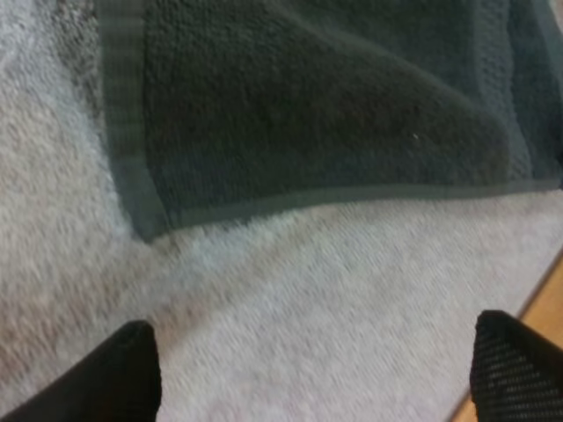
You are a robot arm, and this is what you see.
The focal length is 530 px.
How far is the corner hem at pixel (145, 221) to the surface at (170, 243)?
0.013 metres
Give me the depth of the surface at (184, 213).
0.211 metres
distance from camera to the corner hem at pixel (145, 221)?
0.204 metres
What's the z-distance of the surface at (355, 345) from the camera?
0.259 metres
whether the surface at (274, 400) is farther from the viewer than the surface at (120, 279)
Yep
Based on this photo, what's the distance between the surface at (34, 69) and the surface at (355, 345)?
0.179 metres
What's farther from the viewpoint: the surface at (34, 69) or the surface at (506, 80)?
The surface at (506, 80)
